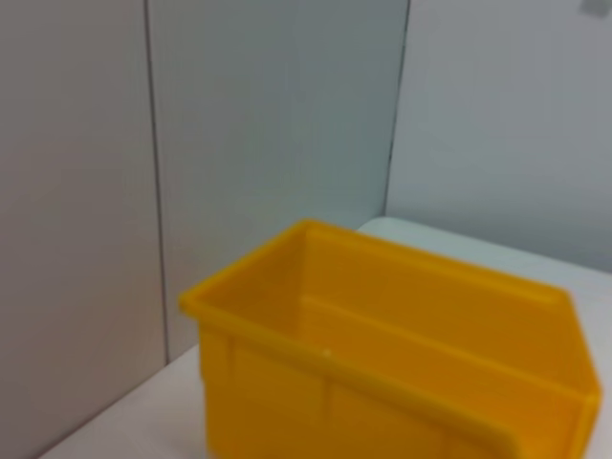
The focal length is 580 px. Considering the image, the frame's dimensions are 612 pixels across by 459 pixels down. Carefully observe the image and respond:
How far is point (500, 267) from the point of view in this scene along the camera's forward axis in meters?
0.64

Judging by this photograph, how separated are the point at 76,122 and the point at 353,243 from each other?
19.4 cm

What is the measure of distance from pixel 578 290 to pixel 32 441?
510 mm

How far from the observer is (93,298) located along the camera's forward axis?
1.255 ft

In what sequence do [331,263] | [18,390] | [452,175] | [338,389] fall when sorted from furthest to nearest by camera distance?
1. [452,175]
2. [331,263]
3. [18,390]
4. [338,389]

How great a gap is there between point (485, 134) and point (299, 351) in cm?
50.7

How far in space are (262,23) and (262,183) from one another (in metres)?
0.13

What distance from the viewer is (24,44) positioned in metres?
0.30

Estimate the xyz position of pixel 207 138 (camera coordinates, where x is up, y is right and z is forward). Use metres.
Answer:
(0.070, -0.068, 0.435)

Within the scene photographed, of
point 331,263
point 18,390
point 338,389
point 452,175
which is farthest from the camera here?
point 452,175

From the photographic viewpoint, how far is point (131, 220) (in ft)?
1.29

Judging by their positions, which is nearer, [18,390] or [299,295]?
[18,390]

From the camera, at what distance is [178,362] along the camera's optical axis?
468mm

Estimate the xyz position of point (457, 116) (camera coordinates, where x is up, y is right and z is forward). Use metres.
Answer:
(0.142, 0.192, 0.713)

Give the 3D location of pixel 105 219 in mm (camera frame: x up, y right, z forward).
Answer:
(8, -124, 373)

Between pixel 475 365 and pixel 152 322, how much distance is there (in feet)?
0.76

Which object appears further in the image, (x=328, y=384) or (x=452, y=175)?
(x=452, y=175)

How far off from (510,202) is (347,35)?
0.31 meters

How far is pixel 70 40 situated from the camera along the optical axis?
12.62 inches

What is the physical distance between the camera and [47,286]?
0.35m

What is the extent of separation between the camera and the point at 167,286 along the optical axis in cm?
43.9

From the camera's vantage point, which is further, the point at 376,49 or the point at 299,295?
the point at 376,49

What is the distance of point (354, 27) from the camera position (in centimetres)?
58.3
